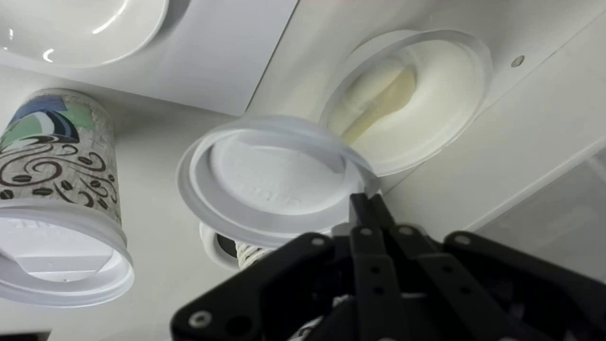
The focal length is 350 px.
Would you say the point at [214, 51] is behind the lid at pixel [277, 175], depth-wise, from the camera's view? Answer yes or no. -> Yes.
Which of these is closer to the viewer: the point at [218, 327] or the point at [549, 123]? -> The point at [218, 327].
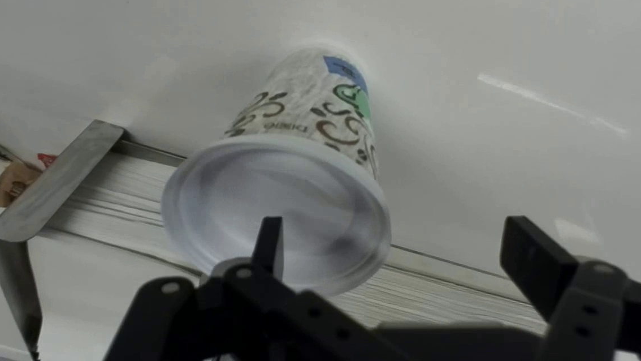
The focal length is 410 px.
Would you say the point at [21, 352] is behind the white lid at pixel [291, 197], depth-wise, from the camera's view? Answer yes or no. -> Yes.
Which of these is closer to the viewer: the point at [580, 218] or the point at [25, 256]? -> The point at [25, 256].
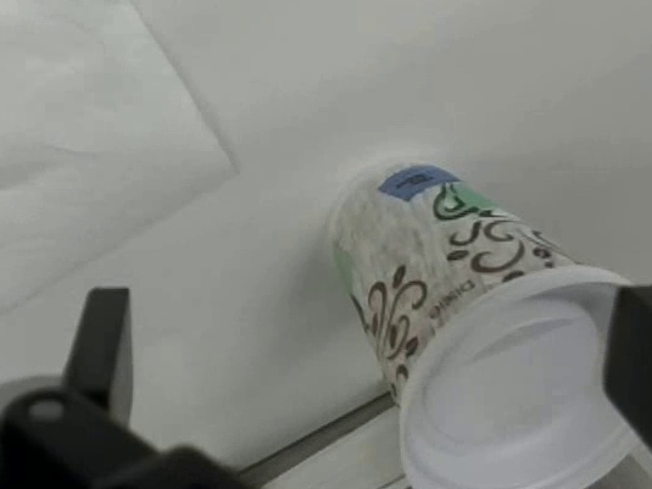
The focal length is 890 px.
Would you say the round white lid at pixel [511, 407] is behind the point at [497, 34], depth-wise, from the camera's view? Answer yes or no. -> No.
Which of these is closer to the viewer: the point at [269, 268] or the point at [442, 290]? -> The point at [442, 290].
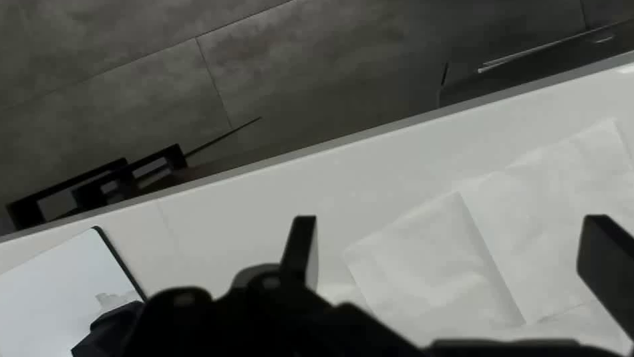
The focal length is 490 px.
Would you say the counter at pixel [228, 216] is behind the point at [131, 116], depth-wise, from the camera's view? Answer yes or no. -> No.
Which of these is closer to the viewer: the point at [534, 11] or the point at [261, 73]? -> The point at [534, 11].
